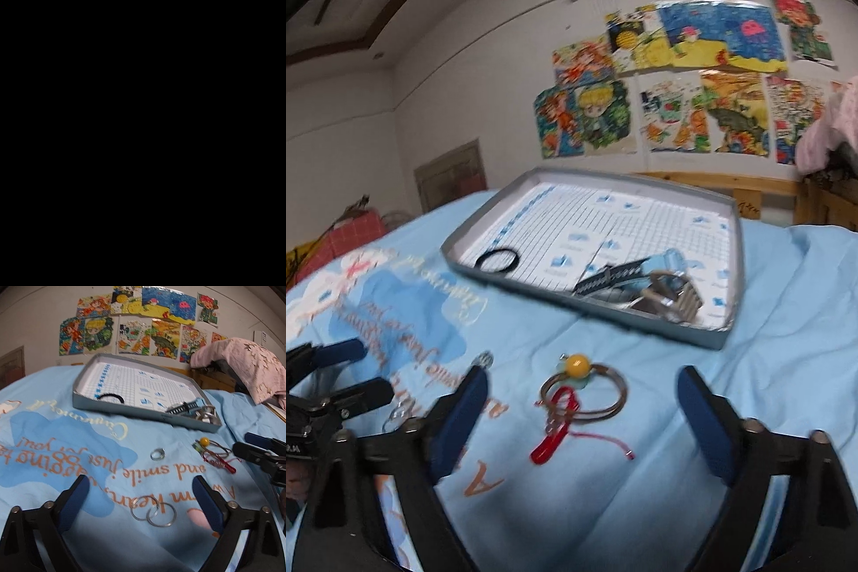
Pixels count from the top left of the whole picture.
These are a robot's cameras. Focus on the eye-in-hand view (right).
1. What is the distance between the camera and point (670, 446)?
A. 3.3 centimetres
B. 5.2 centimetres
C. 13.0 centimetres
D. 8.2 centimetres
C
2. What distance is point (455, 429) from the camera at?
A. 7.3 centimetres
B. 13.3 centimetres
A
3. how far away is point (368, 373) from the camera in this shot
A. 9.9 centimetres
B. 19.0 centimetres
B
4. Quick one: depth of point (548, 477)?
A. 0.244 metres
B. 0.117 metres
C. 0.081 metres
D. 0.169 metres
B
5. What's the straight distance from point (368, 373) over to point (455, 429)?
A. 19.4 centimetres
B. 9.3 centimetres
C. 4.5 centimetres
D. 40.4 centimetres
A
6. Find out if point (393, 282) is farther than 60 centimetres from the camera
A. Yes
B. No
B
